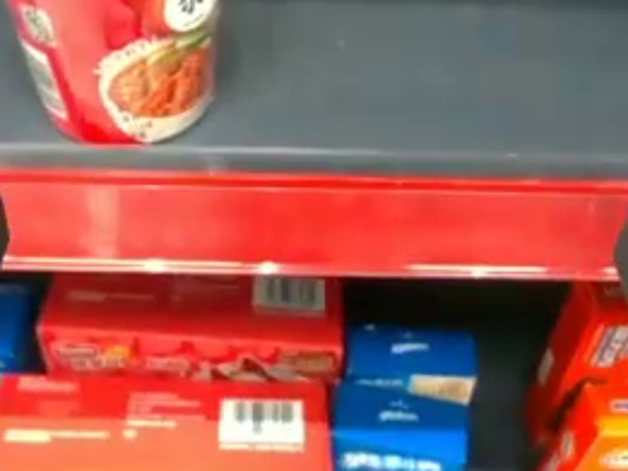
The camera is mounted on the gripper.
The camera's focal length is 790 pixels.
### Of point 155,152 and point 381,44, which is a longer way from the camera?
point 381,44

### Of point 542,159 and point 268,395, which one is farther from the camera?
point 268,395

### camera to point 525,448 longer than camera to point 559,200?
Yes.

### From this vantage point, how far off is point 275,92? I need it in metres.
0.328

### What's the distance between point 559,200 and point 155,152? I need it in metres.
0.151

### How far does point 381,44 sit from point 525,448? I need it in metres.
0.430

### Estimate, in the real 3D scene, the distance from point 268,395 to point 542,159. I need it in metres.
0.282

